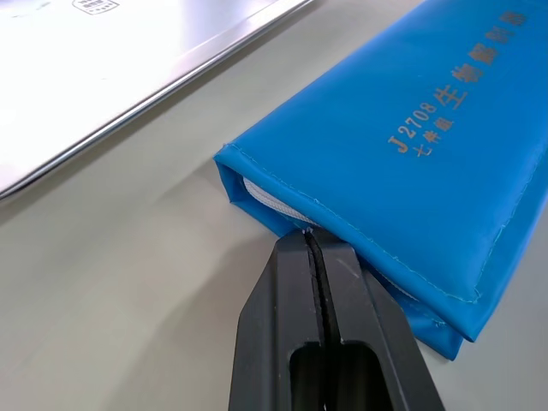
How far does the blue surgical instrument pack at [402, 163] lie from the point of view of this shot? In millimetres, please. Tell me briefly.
The camera sees the blue surgical instrument pack at [402, 163] at a depth of 99 millimeters.
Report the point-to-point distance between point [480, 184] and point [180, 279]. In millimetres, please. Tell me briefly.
Between point [480, 184] and point [180, 279], the distance is 94 millimeters.
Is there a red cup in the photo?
No, there is no red cup in the photo.
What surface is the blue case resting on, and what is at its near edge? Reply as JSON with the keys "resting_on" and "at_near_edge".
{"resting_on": "pale tabletop", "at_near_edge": "black gripper"}
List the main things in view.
Blue case, black gripper, silver metal tray-like object, pale tabletop
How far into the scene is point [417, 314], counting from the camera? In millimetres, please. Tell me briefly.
Seen from the camera, point [417, 314] lies at a depth of 91 millimeters.
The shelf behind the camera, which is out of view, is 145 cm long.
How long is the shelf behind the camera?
145 cm
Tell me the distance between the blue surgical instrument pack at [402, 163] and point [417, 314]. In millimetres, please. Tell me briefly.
The 3D distance between the blue surgical instrument pack at [402, 163] and point [417, 314] comes to 43 millimeters.
